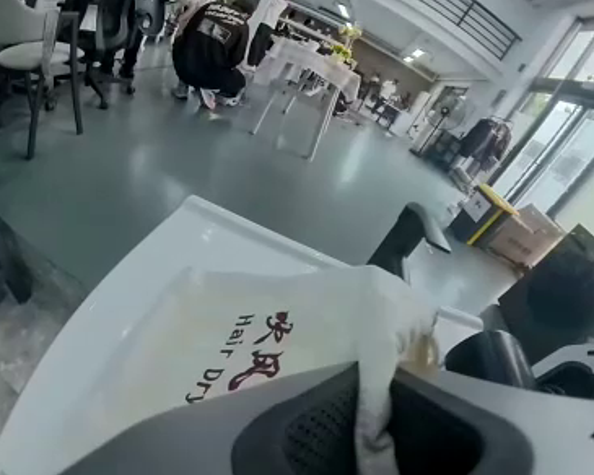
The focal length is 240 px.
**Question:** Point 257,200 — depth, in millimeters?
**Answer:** about 1294 mm

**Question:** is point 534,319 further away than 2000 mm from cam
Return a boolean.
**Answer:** false

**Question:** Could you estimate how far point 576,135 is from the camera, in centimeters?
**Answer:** about 174.9 cm

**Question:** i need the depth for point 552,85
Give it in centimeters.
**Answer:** about 224.5 cm

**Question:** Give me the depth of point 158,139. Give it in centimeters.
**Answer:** about 140.2 cm

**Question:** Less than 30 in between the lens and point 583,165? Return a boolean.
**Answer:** false

